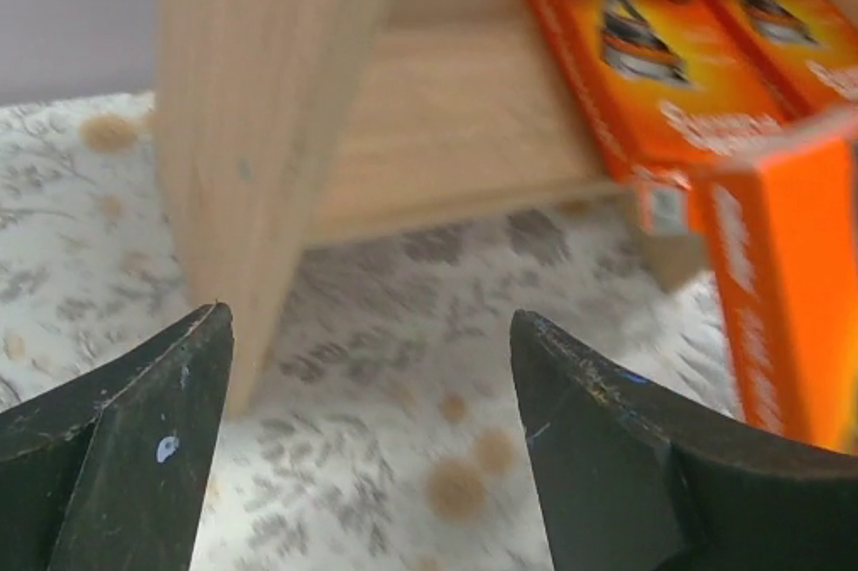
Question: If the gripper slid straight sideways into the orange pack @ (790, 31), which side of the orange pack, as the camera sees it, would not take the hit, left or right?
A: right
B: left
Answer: A: right

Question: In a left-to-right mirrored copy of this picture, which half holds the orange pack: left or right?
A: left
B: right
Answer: A: left

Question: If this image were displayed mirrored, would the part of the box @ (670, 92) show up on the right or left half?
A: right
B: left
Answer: B: left

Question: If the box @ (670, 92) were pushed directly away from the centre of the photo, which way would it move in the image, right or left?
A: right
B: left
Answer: A: right

